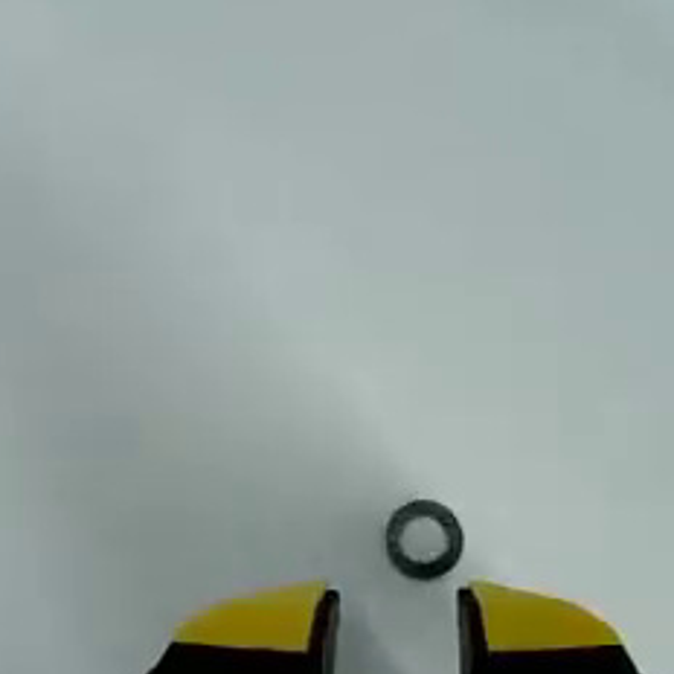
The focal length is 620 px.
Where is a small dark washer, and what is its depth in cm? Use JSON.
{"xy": [422, 541], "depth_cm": 14.2}
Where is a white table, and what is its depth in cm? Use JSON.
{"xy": [355, 59], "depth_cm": 19.5}
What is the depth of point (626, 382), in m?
0.16
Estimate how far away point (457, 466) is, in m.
0.15
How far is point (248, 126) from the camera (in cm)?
18.4
